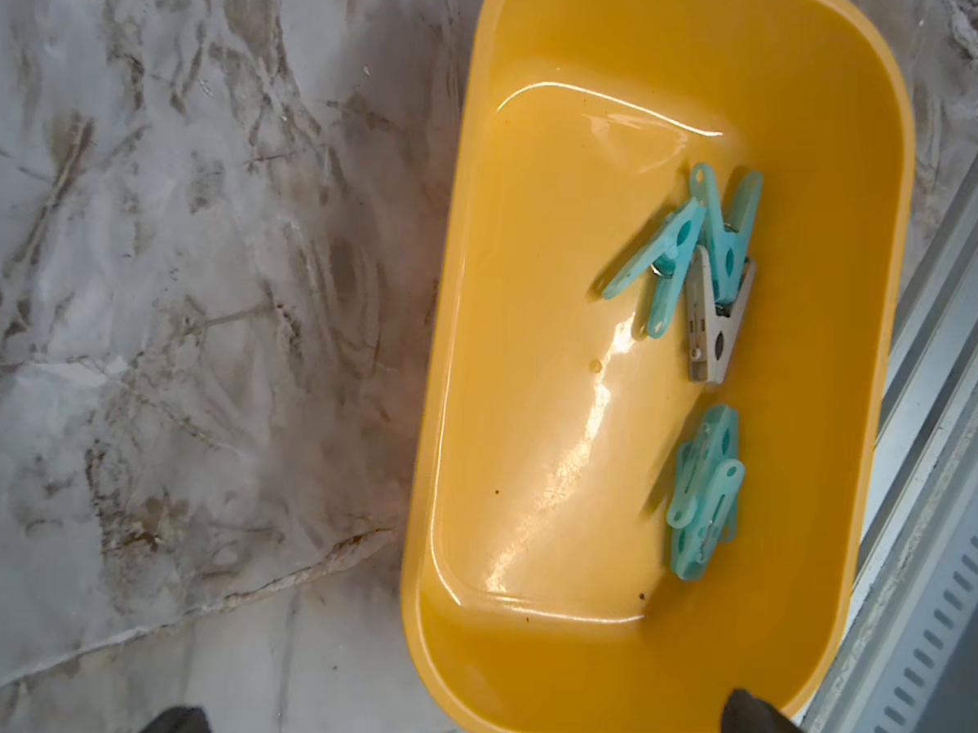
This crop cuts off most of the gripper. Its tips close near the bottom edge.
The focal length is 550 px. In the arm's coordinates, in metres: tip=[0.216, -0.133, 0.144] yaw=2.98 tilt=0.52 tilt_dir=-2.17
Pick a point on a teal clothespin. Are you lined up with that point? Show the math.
Teal clothespin: pixel (708, 476)
Where the gripper would land: (413, 598)
Gap right in the picture ≈ 0.136 m
Gap up in the picture ≈ 0.025 m
Picture right, in the arm's axes = (cos(yaw), sin(yaw)) = (cos(2.98), sin(2.98)) = (-0.987, 0.161)
Picture up, in the arm's axes = (-sin(yaw), cos(yaw)) = (-0.161, -0.987)
Move = gap right * picture right + gap up * picture up = 0.136 * (-0.987, 0.161) + 0.025 * (-0.161, -0.987) = (-0.138, -0.003) m
Goal = tip + move = (0.216, -0.133) + (-0.138, -0.003) = (0.078, -0.136) m
Distance to move = sqrt((-0.138)^2 + (-0.003)^2) = 0.138 m
Lined up (within 0.02 m)? 0.138 >= 0.02, so no
